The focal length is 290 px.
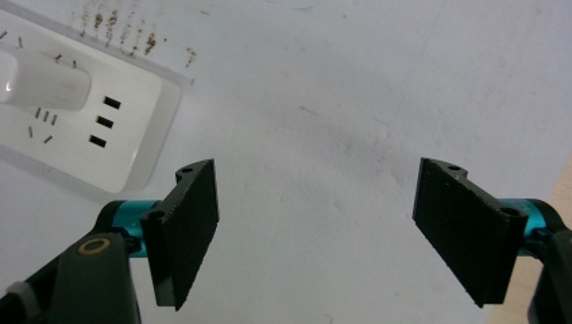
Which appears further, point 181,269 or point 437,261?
point 437,261

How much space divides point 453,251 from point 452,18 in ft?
0.618

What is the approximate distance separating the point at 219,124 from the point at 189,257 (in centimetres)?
15.1

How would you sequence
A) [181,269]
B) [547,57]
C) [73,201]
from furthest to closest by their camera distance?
[73,201] > [547,57] > [181,269]

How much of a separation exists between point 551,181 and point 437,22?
137mm

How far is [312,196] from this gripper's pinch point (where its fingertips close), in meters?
0.106

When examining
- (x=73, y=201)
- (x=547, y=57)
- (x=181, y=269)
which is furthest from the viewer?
(x=73, y=201)

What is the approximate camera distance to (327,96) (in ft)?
0.699

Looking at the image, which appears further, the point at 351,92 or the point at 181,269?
the point at 351,92

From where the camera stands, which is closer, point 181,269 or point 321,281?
point 181,269

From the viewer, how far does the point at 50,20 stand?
0.225m

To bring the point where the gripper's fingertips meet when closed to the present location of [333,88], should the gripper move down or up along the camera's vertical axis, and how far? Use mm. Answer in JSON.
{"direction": "up", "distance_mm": 60}

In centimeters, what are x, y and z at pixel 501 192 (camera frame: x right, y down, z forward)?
(15.3, 2.2, 20.6)

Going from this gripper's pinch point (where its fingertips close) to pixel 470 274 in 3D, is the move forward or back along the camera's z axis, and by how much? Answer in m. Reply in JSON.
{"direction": "back", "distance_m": 0.035}

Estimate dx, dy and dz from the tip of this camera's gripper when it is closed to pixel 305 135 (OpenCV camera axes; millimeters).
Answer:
(6, -25, 103)

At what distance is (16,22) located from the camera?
197 millimetres

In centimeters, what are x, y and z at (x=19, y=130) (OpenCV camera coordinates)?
(-18.3, -2.2, 20.0)

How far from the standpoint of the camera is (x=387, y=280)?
0.215 metres

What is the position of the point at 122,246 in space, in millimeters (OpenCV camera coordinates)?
(-35, 18, 62)

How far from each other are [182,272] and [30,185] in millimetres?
236

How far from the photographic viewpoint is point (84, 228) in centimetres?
23.0

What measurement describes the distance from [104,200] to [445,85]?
27.0cm

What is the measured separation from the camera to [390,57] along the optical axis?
209 millimetres

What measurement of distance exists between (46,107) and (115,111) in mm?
40

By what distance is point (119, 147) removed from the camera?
7.68 inches

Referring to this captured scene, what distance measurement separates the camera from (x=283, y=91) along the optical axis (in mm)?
215

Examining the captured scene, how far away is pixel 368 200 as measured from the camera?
21.3 cm
